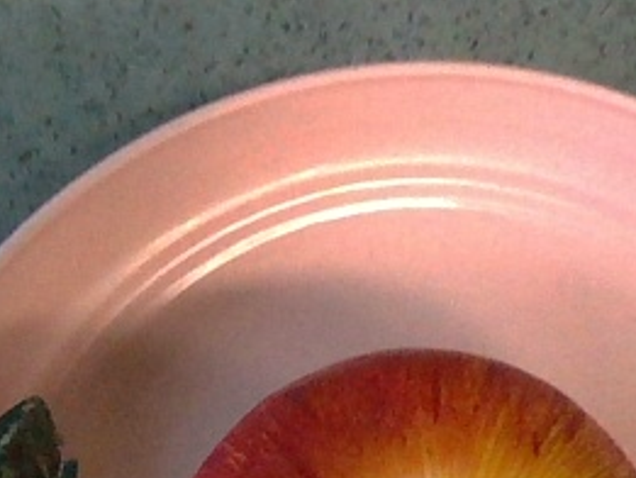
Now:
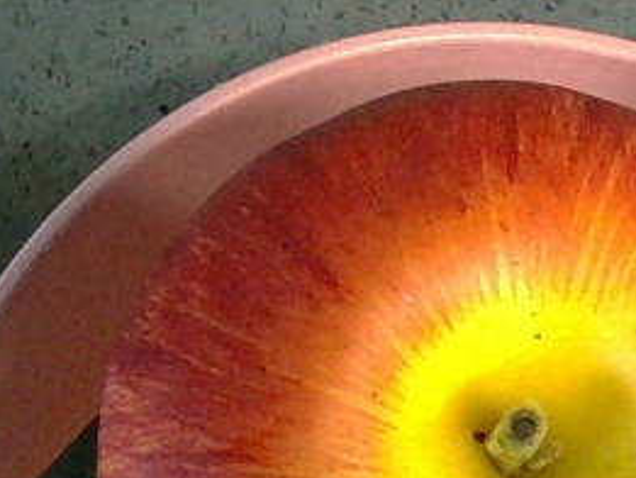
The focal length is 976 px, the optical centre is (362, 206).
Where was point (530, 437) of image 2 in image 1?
moved
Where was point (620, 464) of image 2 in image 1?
moved
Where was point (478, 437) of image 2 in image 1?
moved
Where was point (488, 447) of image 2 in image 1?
moved
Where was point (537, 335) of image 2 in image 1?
moved
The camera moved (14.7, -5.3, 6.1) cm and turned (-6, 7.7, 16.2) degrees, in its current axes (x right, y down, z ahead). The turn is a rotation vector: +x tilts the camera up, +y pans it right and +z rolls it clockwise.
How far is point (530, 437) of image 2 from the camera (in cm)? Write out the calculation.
Match in image 1: it moved, so can't triangulate
Depth by eye ≈ 7.2 cm
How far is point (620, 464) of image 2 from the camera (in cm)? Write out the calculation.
Match in image 1: it moved, so can't triangulate
Depth by eye ≈ 7.2 cm
